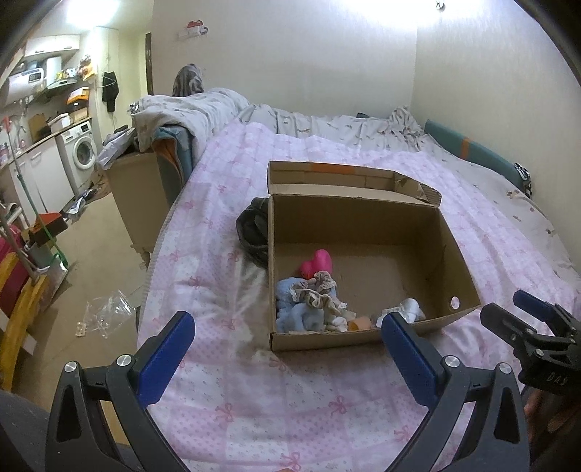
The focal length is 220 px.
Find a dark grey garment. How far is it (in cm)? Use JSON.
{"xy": [254, 228], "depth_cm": 38.2}
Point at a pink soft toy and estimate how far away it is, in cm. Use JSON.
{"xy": [316, 262], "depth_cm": 30.8}
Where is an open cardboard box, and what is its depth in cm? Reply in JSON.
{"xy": [461, 261], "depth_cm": 25.8}
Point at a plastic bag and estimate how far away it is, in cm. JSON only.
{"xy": [105, 312], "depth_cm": 75.5}
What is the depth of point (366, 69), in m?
1.219
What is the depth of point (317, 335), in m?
0.193
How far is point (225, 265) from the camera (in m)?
0.362
